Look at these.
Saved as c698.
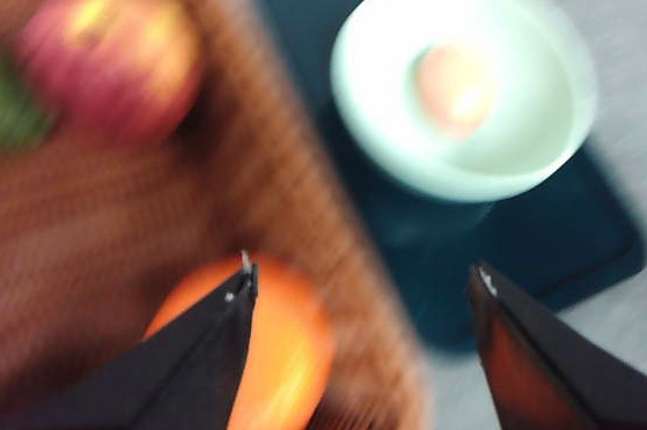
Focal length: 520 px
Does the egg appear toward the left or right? Right
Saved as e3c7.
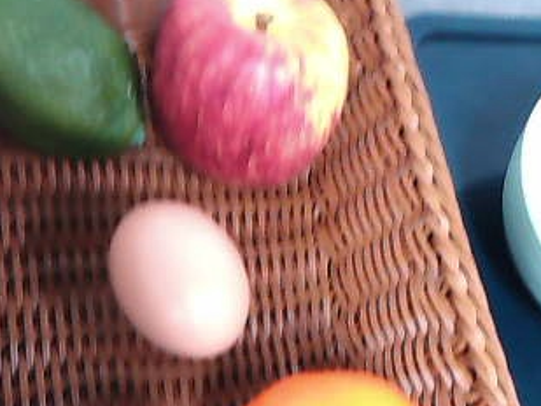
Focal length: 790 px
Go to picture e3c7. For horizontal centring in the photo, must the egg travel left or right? Right
